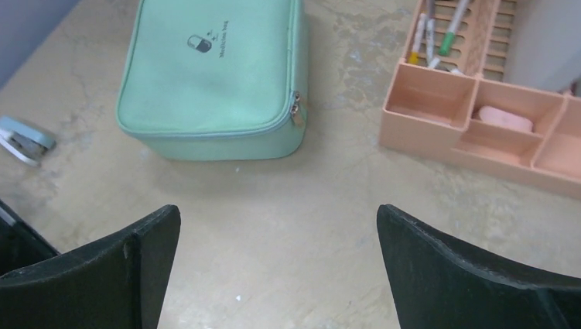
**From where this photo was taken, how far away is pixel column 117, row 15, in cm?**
60.4 cm

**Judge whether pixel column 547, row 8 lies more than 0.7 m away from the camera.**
nope

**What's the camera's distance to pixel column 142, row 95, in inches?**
16.3 in

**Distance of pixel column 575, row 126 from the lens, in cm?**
35.6 cm

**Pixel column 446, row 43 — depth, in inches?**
18.0 in

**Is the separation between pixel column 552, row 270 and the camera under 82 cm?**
yep

